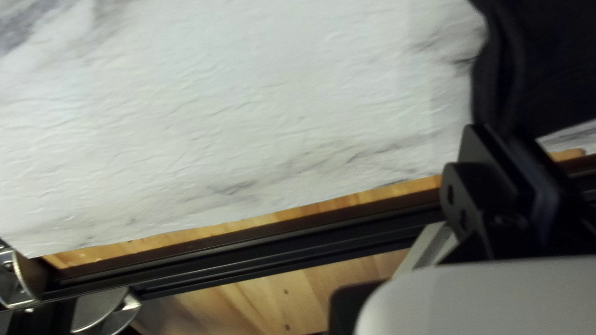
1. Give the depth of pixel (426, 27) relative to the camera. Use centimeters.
The camera is 17.2 cm from pixel (426, 27).
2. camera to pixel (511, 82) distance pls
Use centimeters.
Looks like 18.5 cm.
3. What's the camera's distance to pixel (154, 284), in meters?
Roughly 0.272 m.
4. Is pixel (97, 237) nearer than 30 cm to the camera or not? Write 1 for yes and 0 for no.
1
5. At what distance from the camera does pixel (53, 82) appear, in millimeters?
It's about 174 mm away.
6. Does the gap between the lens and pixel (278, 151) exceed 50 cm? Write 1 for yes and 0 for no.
0
